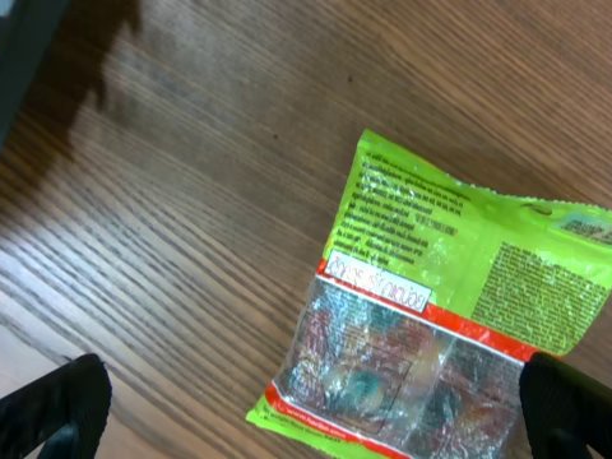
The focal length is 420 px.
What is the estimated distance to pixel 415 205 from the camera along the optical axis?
0.188 meters

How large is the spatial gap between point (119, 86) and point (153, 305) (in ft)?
0.377

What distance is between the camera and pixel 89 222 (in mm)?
222

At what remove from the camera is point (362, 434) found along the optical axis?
0.655 ft

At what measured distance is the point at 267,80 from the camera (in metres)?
0.203

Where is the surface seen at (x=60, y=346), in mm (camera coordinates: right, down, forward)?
(-138, 66, 236)

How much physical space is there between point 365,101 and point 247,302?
4.73 inches

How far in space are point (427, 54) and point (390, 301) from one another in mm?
119

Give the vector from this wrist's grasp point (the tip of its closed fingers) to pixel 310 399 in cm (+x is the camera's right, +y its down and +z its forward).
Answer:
(0.0, 5.0, 10.8)

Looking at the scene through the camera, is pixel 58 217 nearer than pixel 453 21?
No

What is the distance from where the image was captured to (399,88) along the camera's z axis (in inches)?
7.84

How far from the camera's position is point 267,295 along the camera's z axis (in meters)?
0.221

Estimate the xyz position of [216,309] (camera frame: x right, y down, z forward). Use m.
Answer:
(-0.048, 0.043, 0.225)

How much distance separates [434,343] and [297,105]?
131 mm

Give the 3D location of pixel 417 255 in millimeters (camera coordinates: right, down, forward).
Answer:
(51, 12, 189)

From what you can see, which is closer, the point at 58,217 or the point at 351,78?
the point at 351,78

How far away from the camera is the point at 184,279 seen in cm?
22.3

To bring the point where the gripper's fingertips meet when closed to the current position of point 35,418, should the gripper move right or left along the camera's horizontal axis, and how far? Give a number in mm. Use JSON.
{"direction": "left", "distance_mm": 50}

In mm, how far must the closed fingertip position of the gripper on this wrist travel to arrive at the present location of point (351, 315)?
103

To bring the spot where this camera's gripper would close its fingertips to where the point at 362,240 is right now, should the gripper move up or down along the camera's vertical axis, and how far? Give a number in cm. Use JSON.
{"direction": "up", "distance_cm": 2.9}

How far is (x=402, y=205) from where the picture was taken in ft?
0.620

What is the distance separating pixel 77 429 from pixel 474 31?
0.701ft

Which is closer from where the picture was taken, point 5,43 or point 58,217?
point 5,43

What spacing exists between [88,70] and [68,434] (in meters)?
0.183

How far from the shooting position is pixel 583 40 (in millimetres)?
189
